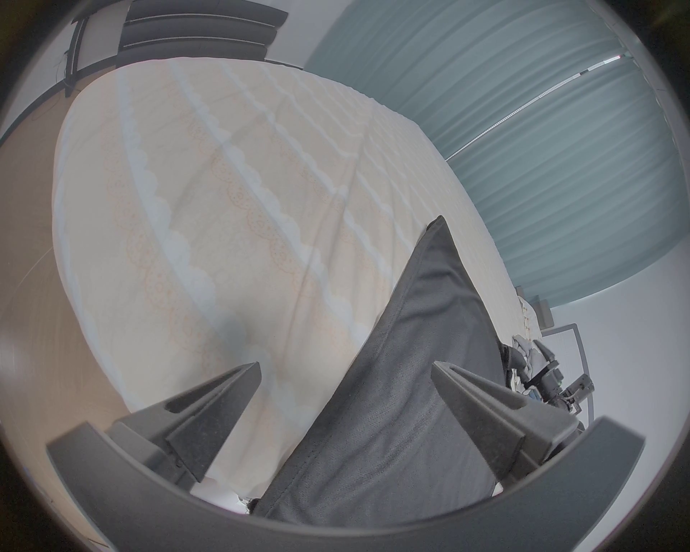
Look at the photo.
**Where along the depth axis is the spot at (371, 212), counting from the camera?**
About 214 mm.

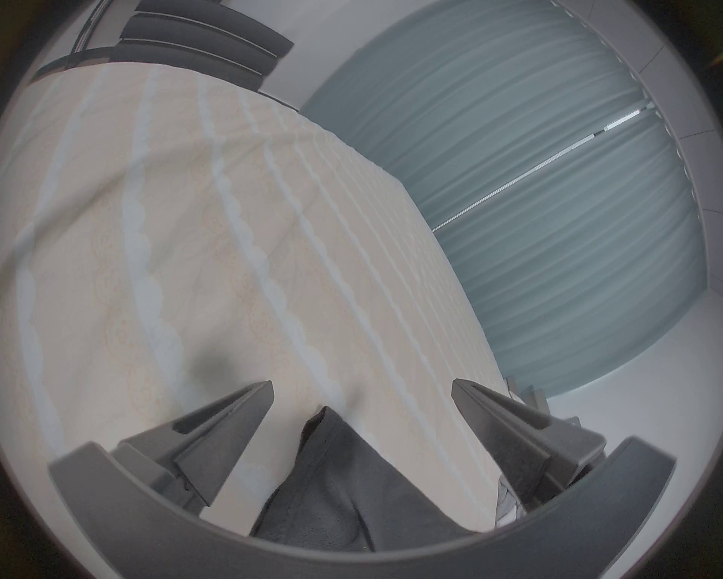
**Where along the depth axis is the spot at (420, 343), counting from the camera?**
About 276 mm.

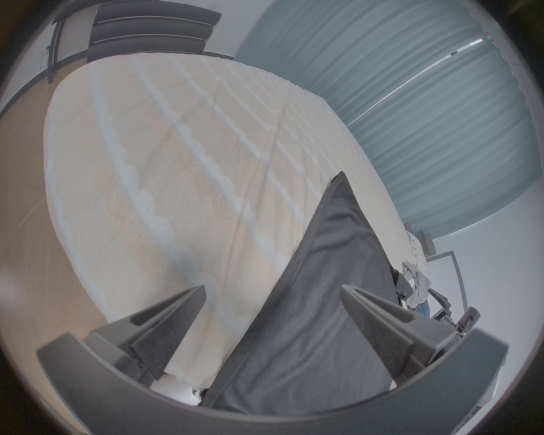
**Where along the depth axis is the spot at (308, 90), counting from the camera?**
About 1154 mm.

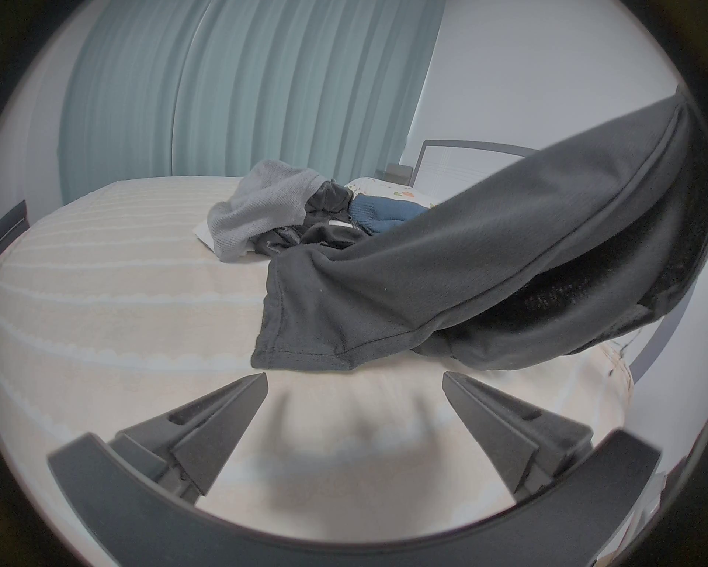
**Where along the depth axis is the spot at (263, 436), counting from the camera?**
About 93 mm.

